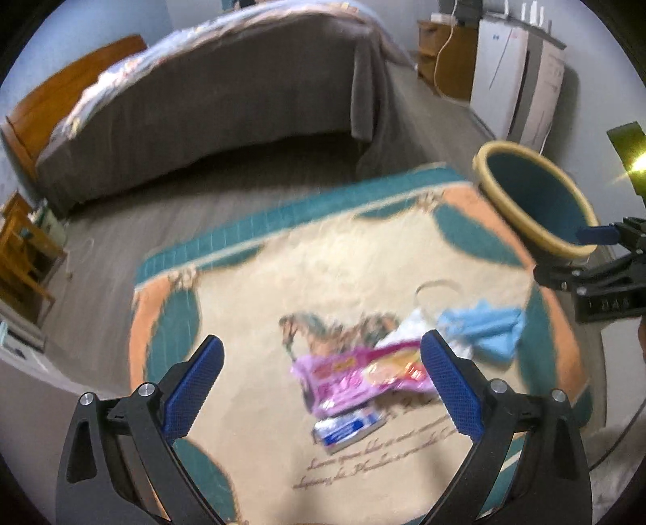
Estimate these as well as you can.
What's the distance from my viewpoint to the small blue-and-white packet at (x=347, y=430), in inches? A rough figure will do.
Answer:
7 inches
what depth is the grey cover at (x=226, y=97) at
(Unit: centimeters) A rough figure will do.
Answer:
52 centimeters
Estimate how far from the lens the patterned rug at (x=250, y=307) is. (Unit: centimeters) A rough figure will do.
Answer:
25 centimeters
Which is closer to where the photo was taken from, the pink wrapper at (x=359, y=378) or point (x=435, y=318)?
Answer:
the pink wrapper at (x=359, y=378)
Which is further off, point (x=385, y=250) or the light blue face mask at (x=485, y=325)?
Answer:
point (x=385, y=250)
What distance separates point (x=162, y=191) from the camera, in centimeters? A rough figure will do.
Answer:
81 centimeters
